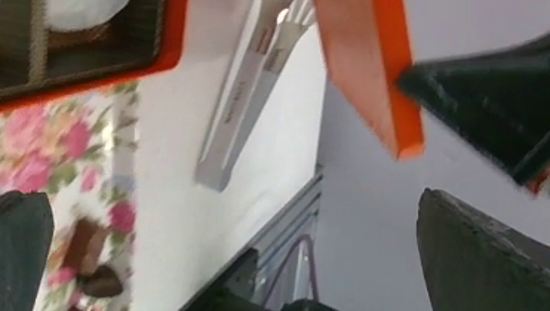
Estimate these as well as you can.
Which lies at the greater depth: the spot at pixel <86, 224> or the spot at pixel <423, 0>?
The spot at pixel <423, 0>.
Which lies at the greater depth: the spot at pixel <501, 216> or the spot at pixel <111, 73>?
The spot at pixel <501, 216>.
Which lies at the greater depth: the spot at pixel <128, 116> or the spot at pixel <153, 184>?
The spot at pixel <153, 184>.
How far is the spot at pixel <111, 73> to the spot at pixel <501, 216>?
64.1 cm.
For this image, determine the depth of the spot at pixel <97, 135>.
42.6 cm.
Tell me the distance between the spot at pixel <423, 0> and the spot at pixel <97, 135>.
50.0 cm.
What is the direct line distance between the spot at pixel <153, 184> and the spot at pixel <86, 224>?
8.9 cm.
